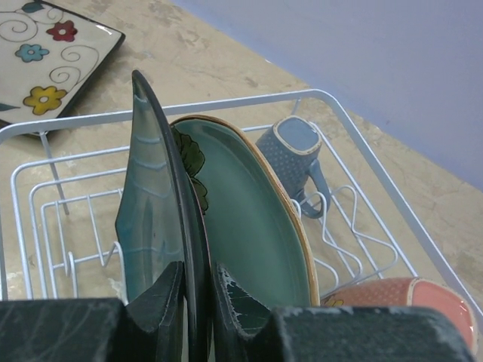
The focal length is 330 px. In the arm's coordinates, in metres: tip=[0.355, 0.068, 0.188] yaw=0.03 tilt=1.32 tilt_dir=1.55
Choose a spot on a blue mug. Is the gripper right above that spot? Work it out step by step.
Blue mug: pixel (288, 143)
Going straight down, the gripper lands at: (159, 332)
Error right in the image ≈ 0.091 m
Error up in the image ≈ 0.136 m
Image right, in the arm's axes = (cos(yaw), sin(yaw)) = (cos(0.03), sin(0.03)) = (1.000, 0.030)
Image up, in the arm's axes = (-sin(yaw), cos(yaw)) = (-0.030, 1.000)
Move = error right × image right + error up × image up = 0.091 × (1.000, 0.030) + 0.136 × (-0.030, 1.000) = (0.087, 0.139) m
New position = tip + move = (0.355, 0.068) + (0.087, 0.139) = (0.442, 0.207) m
Distance to move = √(0.087² + 0.139²) = 0.164 m
Lined up (within 0.02 m)? 0.164 ≥ 0.02, so no
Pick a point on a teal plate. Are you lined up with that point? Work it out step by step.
Teal plate: pixel (257, 240)
Going straight down, the gripper lands at: (159, 332)
Error right in the image ≈ 0.025 m
Error up in the image ≈ 0.011 m
Image right, in the arm's axes = (cos(yaw), sin(yaw)) = (cos(0.03), sin(0.03)) = (1.000, 0.030)
Image up, in the arm's axes = (-sin(yaw), cos(yaw)) = (-0.030, 1.000)
Move = error right × image right + error up × image up = 0.025 × (1.000, 0.030) + 0.011 × (-0.030, 1.000) = (0.025, 0.012) m
New position = tip + move = (0.355, 0.068) + (0.025, 0.012) = (0.380, 0.080) m
Distance to move = √(0.025² + 0.012²) = 0.028 m
Lined up (within 0.02 m)? 0.028 ≥ 0.02, so no
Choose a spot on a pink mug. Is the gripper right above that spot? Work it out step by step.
Pink mug: pixel (392, 292)
Going straight down, the gripper lands at: (159, 332)
Error right in the image ≈ 0.147 m
Error up in the image ≈ 0.011 m
Image right, in the arm's axes = (cos(yaw), sin(yaw)) = (cos(0.03), sin(0.03)) = (1.000, 0.030)
Image up, in the arm's axes = (-sin(yaw), cos(yaw)) = (-0.030, 1.000)
Move = error right × image right + error up × image up = 0.147 × (1.000, 0.030) + 0.011 × (-0.030, 1.000) = (0.147, 0.015) m
New position = tip + move = (0.355, 0.068) + (0.147, 0.015) = (0.502, 0.083) m
Distance to move = √(0.147² + 0.015²) = 0.148 m
Lined up (within 0.02 m)? 0.148 ≥ 0.02, so no
